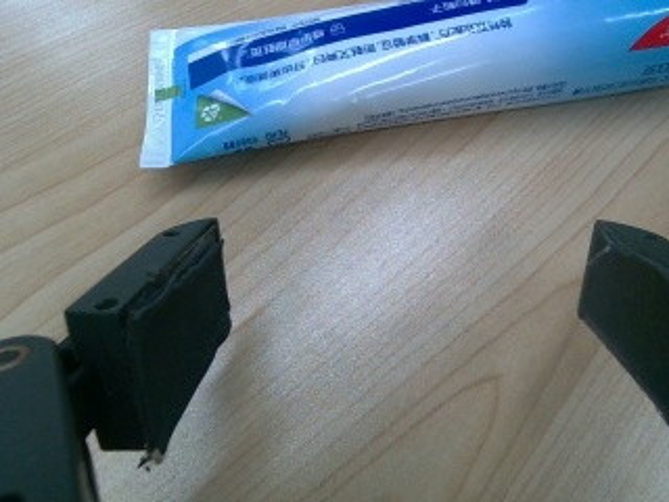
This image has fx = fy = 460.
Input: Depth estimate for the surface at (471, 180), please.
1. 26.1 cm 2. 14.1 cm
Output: 2
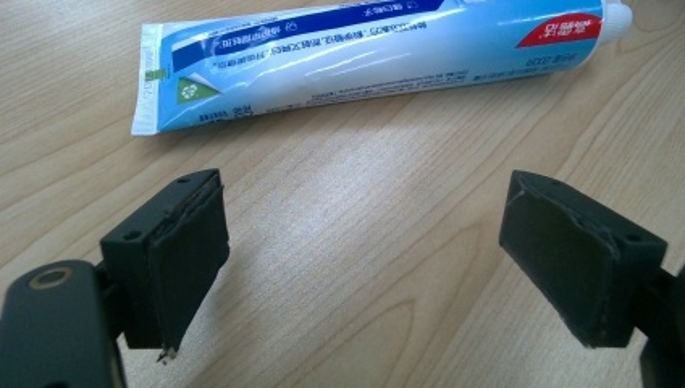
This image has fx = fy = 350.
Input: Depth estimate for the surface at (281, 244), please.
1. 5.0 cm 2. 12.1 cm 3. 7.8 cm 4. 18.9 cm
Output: 2
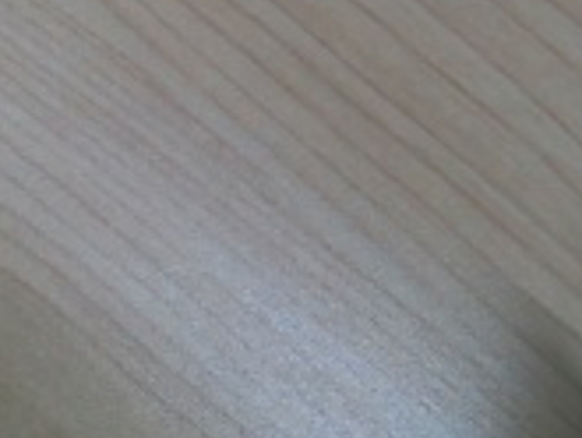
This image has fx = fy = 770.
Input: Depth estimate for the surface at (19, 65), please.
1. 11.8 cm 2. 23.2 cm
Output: 1
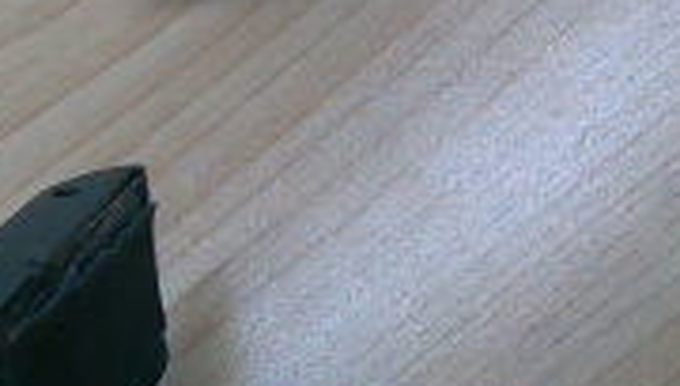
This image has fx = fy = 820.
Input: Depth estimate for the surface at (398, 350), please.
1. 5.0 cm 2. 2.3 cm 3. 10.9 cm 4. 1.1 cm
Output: 3
